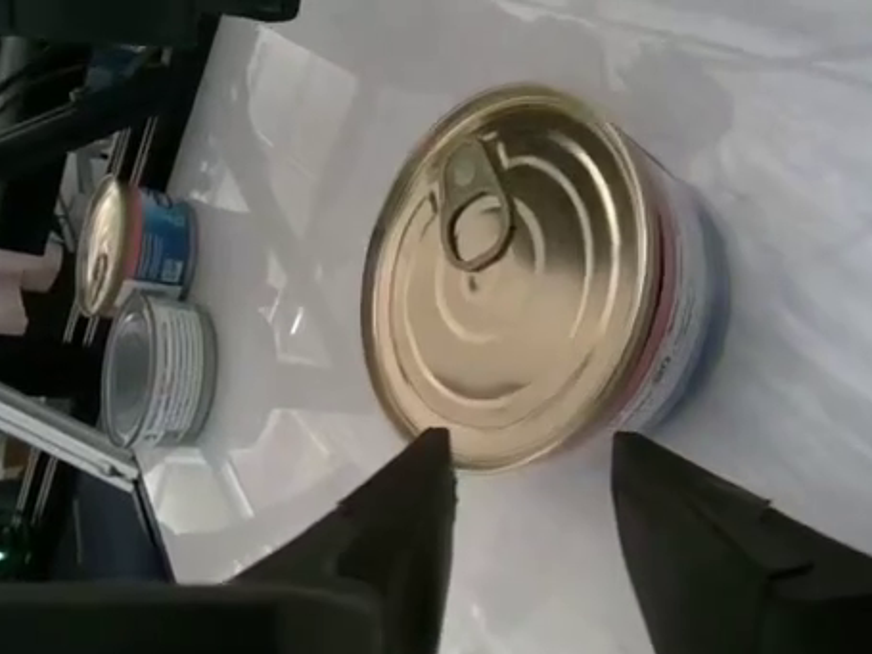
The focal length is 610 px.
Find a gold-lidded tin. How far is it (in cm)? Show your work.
Position in the image: (512, 286)
Endpoints: (477, 468), (551, 89)
Apparent span = sqrt((551 - 477)**2 + (468 - 89)**2) = 386 px
Physical span ~ 8.5 cm
Depth = focal length * physical span / apparent span = 610 * 8.5 / 386 = 13.4 cm
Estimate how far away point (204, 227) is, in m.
0.371
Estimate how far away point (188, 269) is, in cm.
37.1
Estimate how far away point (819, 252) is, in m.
0.129
